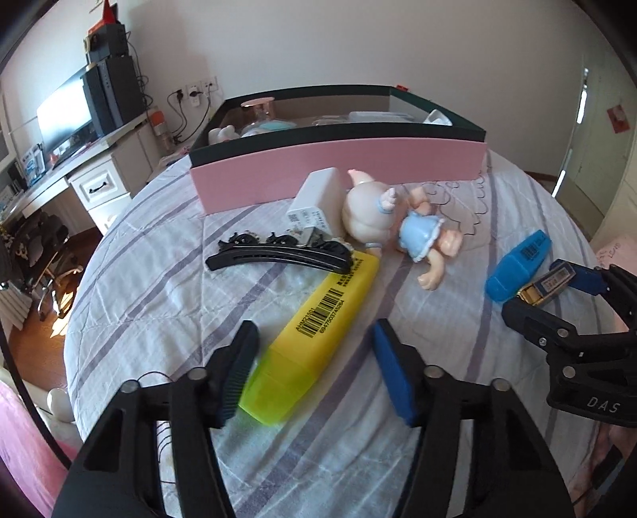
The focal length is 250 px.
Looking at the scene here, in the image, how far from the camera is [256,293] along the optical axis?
139mm

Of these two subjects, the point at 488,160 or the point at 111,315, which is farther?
the point at 488,160

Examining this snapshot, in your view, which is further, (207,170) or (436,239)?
(207,170)

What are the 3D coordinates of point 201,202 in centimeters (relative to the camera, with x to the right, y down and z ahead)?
(-9.5, -5.1, 19.0)

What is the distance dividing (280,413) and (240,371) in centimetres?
2.5

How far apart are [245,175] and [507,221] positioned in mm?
234

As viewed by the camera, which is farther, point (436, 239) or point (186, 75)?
point (186, 75)

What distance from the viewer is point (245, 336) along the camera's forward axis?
0.101 m

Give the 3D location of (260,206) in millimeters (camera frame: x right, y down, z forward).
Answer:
(-43, -47, 198)

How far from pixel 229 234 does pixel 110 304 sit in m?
0.109

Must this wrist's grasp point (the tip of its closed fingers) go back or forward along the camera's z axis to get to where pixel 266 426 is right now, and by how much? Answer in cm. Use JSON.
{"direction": "back", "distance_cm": 4.2}

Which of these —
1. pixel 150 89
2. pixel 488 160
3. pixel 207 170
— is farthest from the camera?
pixel 150 89

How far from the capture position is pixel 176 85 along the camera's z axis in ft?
2.990

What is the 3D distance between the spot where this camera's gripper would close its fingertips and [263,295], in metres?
0.033

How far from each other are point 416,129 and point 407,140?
0.014 m

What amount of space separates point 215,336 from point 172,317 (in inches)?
1.32

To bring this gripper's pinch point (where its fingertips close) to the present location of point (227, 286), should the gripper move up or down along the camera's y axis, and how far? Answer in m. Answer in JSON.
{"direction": "up", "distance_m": 0.020}

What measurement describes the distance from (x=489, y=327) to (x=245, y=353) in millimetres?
132

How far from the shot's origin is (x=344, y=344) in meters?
0.115

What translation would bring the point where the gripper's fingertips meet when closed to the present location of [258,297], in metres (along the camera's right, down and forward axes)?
(-0.031, -0.014, 0.006)

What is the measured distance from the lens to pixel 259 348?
115mm

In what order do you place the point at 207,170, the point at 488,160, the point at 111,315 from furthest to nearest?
the point at 488,160
the point at 207,170
the point at 111,315

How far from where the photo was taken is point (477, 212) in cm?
18.0

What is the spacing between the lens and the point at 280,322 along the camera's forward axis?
0.411 feet

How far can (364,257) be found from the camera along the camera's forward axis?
137 mm

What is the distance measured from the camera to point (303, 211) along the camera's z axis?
0.134 m

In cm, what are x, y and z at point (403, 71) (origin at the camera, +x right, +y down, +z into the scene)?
(53.9, -113.5, 105.9)
